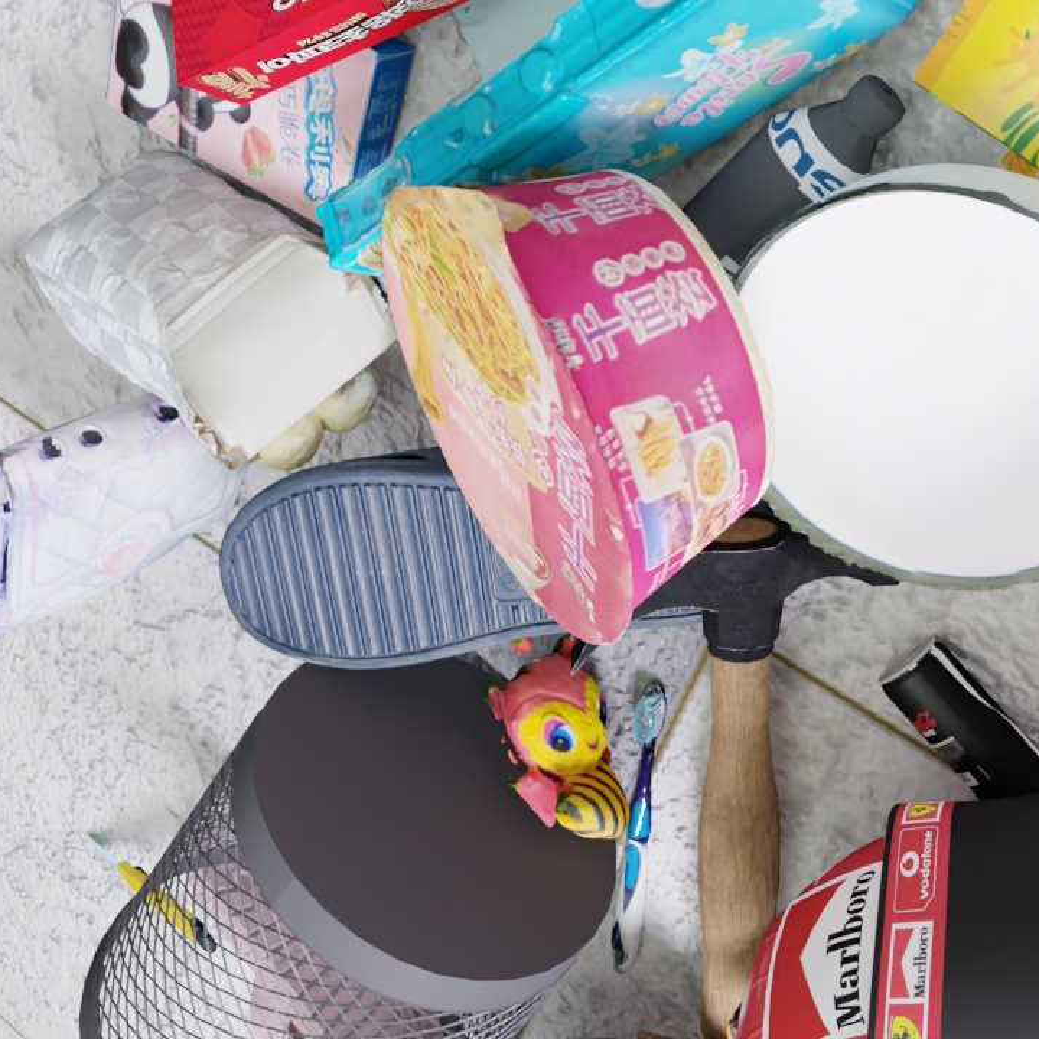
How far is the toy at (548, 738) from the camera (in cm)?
63.6
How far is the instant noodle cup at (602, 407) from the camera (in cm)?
48.6
